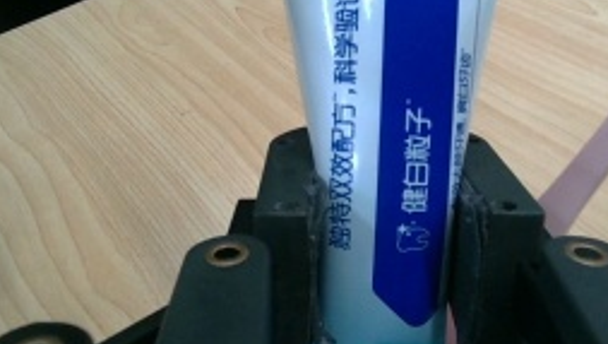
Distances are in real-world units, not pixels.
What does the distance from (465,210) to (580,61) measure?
10.75 inches

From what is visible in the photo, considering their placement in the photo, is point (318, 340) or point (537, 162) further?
point (537, 162)

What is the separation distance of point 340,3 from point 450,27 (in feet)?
0.054

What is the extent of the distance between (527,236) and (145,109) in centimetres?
27.5

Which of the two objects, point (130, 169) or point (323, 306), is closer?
point (323, 306)

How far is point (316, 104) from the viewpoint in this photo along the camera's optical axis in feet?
0.266

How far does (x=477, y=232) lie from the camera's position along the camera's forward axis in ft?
0.246

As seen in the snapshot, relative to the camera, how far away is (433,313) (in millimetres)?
85

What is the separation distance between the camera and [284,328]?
8.1 centimetres

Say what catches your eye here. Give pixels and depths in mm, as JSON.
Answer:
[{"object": "white-and-blue toothpaste tube", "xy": [385, 92], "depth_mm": 77}]

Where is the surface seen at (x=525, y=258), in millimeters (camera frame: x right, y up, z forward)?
(32, -12, 74)

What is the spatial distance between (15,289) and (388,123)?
0.720 feet

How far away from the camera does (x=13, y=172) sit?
0.946 feet

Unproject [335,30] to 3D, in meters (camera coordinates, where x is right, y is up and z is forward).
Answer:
(0.005, 0.021, 0.076)

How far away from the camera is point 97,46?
366mm

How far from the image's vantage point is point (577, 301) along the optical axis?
61 mm

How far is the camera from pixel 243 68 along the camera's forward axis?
331 mm

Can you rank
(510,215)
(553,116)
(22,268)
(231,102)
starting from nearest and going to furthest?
(510,215) < (22,268) < (553,116) < (231,102)
